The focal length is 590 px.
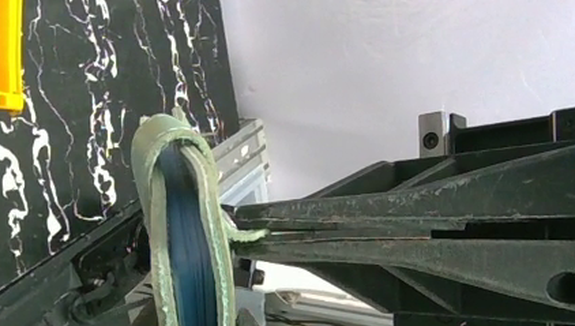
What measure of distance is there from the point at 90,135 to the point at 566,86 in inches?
19.41

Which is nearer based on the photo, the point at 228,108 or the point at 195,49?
the point at 195,49

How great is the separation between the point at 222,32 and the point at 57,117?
308mm

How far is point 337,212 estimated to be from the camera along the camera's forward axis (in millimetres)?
149

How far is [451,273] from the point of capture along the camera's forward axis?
0.15 meters

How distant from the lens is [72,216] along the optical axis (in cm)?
52.8

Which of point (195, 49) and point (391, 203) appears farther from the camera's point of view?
point (195, 49)

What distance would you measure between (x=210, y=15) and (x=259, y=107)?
5.72 inches

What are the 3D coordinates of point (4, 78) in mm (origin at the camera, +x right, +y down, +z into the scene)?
(-205, -62, 413)

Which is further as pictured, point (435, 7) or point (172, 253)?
point (435, 7)

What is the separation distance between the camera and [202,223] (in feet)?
0.35

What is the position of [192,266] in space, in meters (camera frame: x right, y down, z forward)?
(-0.017, 0.019, 0.104)

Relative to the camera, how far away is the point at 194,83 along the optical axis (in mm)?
708

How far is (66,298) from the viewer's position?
52.1cm

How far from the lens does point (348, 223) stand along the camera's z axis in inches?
5.87

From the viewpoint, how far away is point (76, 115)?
53.4 cm

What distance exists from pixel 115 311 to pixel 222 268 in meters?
0.51

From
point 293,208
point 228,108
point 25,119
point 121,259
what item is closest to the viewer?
point 293,208

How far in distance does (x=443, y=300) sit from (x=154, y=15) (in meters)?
0.53

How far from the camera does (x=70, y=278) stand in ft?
1.73

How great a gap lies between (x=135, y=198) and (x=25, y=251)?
153 millimetres

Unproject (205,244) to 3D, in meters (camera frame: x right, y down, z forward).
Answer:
(-0.015, 0.015, 0.105)

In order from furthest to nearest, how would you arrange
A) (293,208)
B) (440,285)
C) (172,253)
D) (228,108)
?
(228,108)
(440,285)
(293,208)
(172,253)
